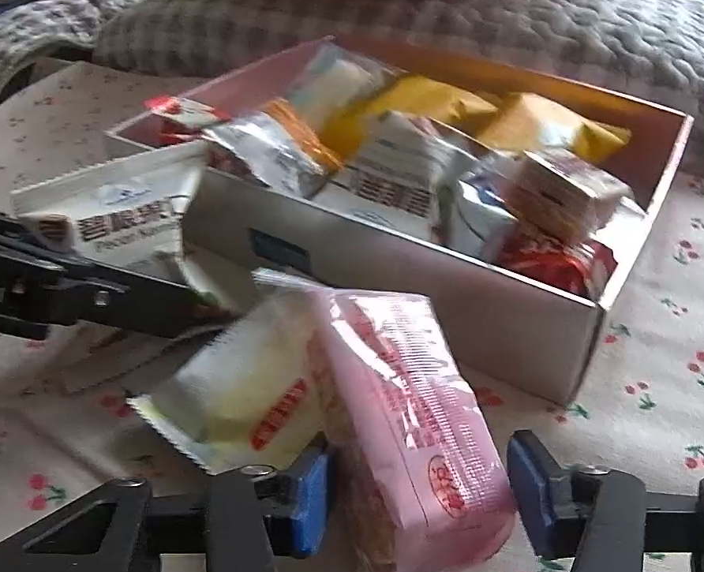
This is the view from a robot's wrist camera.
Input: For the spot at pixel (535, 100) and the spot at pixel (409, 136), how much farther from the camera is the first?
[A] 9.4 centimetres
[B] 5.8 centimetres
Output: B
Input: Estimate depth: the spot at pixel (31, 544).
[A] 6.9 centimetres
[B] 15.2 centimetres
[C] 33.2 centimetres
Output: A
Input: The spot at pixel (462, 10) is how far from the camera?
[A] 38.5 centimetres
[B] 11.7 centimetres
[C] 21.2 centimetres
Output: A
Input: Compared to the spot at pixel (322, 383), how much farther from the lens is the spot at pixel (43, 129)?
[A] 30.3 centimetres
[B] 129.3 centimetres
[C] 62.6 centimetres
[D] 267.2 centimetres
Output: A
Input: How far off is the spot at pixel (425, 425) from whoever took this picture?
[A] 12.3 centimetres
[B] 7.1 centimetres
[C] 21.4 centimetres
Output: A
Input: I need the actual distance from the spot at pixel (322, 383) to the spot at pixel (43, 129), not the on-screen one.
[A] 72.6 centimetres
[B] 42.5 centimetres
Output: B
